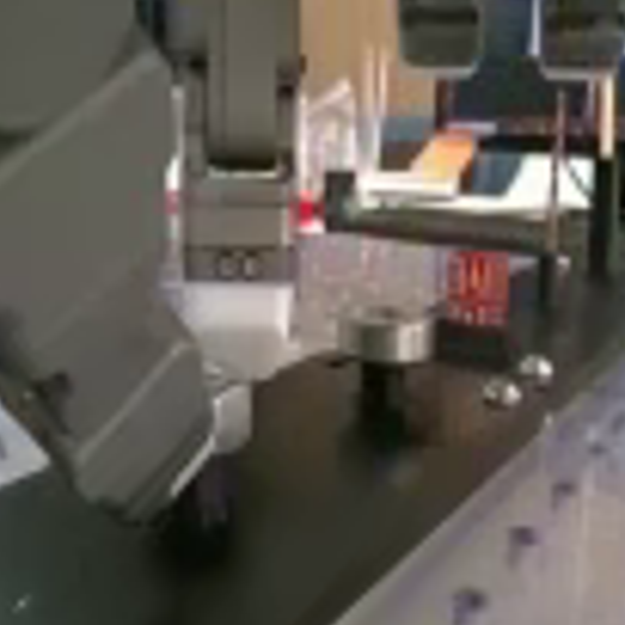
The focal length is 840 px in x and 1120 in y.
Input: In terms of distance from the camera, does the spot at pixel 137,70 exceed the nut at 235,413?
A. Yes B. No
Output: B
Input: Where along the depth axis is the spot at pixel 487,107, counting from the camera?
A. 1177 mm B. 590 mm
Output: A
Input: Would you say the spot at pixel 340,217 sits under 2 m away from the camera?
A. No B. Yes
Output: B
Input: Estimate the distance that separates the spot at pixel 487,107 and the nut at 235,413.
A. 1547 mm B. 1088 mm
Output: B
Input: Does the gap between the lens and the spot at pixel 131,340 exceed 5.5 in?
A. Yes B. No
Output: B
